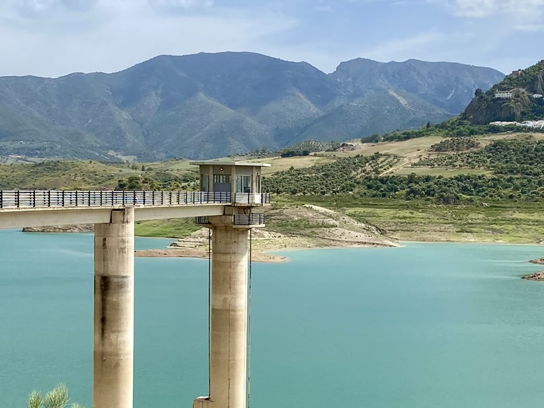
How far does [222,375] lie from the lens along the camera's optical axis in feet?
67.4

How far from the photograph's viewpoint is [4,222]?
1650 centimetres

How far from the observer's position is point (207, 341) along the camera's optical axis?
42.4 m

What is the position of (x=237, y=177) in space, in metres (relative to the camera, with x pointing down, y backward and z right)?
(-0.65, -22.23, -0.82)

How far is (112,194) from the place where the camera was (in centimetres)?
1968

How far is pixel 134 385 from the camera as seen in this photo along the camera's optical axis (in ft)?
104

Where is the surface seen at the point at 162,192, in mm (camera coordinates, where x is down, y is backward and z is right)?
(-262, -22471, -2771)

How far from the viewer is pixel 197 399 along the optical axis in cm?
2120

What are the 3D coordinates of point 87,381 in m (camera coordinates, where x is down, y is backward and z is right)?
(6.82, -32.80, -6.96)

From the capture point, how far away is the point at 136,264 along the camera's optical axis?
80098 millimetres

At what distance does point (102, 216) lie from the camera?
18.5 metres

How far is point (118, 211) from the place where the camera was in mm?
18783
